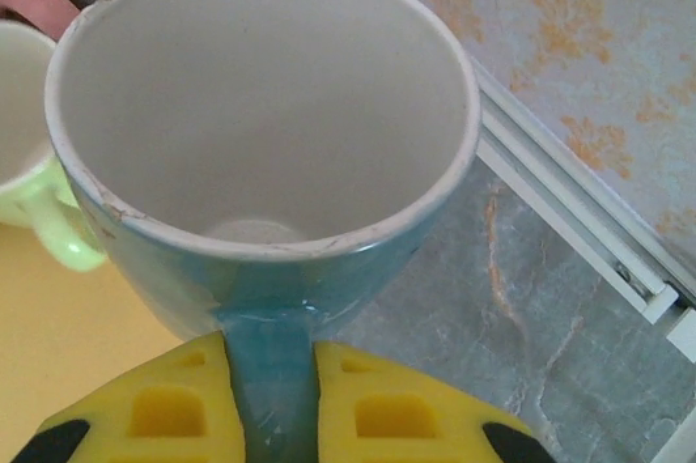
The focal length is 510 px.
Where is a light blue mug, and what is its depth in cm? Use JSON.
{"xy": [263, 113], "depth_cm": 14.3}
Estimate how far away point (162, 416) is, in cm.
6.7
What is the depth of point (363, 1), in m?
0.118
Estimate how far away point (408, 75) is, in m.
0.117
